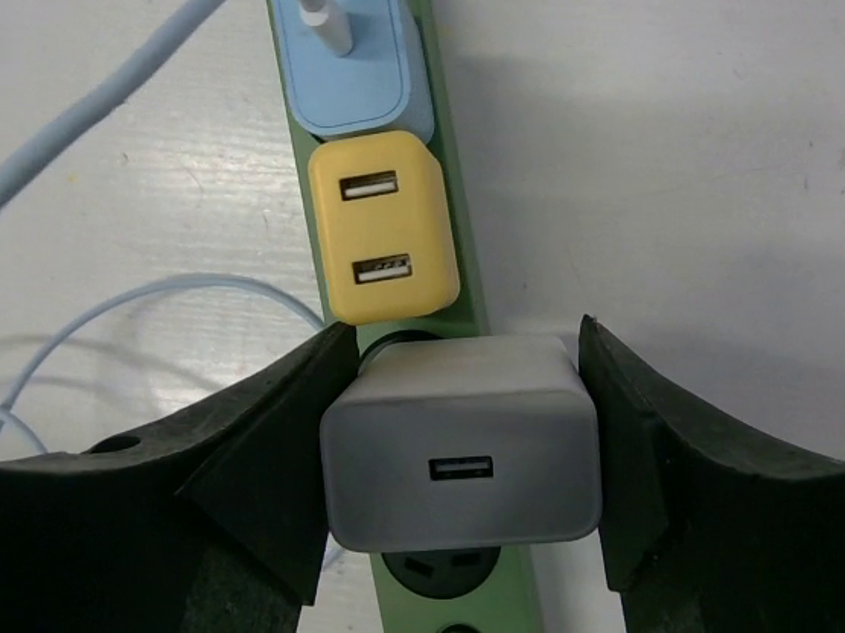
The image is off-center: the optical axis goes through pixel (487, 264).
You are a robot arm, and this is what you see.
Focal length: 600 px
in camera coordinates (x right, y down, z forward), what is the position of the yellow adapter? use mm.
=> (-21, -16, 118)
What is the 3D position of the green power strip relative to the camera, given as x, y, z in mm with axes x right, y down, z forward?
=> (5, 99, 171)
